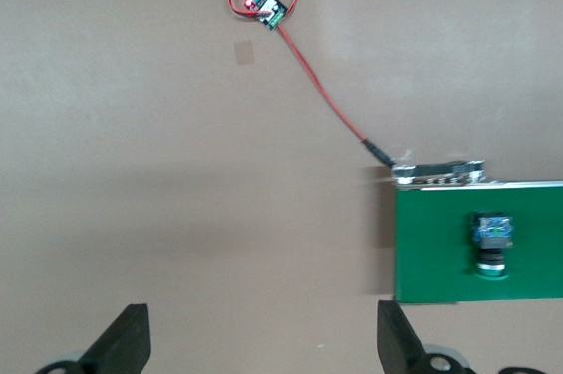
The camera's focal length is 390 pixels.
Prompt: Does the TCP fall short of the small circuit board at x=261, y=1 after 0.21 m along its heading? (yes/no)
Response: Yes

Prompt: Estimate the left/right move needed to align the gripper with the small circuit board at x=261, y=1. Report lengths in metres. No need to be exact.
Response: From here, 0.03 m left.

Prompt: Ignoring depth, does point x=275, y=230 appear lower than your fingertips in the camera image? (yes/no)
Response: No.

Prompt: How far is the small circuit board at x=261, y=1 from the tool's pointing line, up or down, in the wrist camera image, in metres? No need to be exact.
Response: Approximately 0.24 m up.

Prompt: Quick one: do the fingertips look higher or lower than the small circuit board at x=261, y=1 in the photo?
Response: In the photo, the fingertips appear lower than the small circuit board at x=261, y=1.

